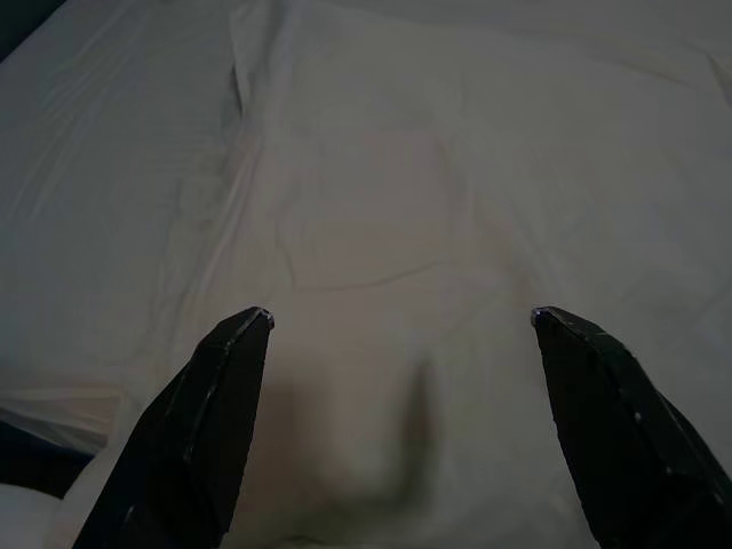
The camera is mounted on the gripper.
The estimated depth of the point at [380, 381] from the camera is 18.5 centimeters.
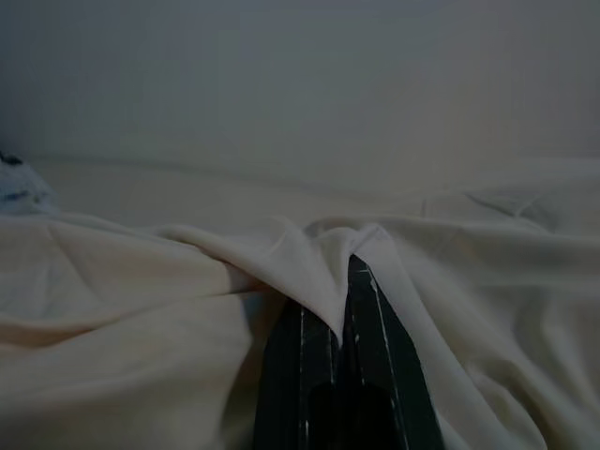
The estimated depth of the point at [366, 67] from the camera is 81.9 centimeters.
